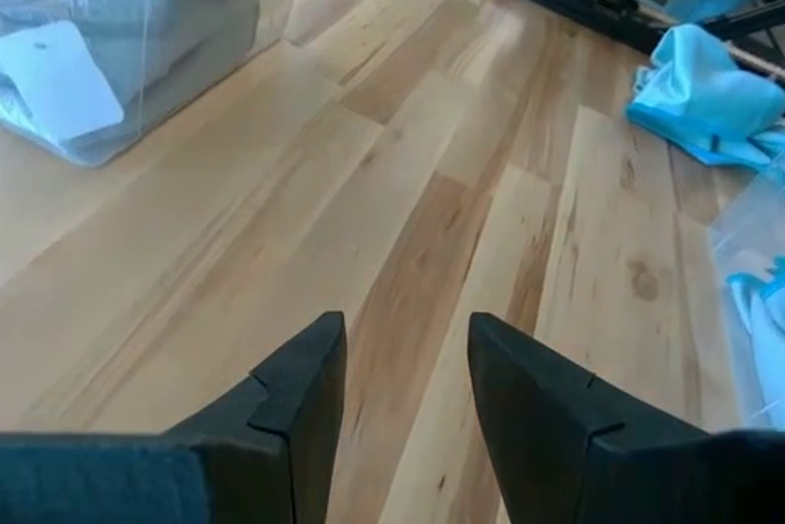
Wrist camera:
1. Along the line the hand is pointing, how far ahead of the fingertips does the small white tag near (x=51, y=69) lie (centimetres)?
13.9 cm ahead.
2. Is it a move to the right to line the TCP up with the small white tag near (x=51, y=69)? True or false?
false
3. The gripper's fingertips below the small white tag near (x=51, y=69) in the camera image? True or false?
True.
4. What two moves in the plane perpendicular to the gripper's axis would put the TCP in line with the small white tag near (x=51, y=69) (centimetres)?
Shift 15.3 cm left and 5.7 cm up.
